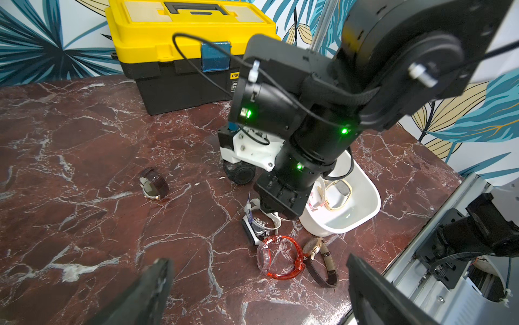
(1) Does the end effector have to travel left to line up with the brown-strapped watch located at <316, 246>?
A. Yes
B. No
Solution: B.
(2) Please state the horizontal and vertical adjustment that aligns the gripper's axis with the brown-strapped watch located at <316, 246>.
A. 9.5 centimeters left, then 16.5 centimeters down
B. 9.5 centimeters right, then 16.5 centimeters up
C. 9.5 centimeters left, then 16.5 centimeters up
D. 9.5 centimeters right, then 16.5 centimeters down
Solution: D.
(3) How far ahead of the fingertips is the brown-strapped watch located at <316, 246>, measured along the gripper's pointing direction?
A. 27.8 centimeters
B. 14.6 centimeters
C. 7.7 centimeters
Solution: B.
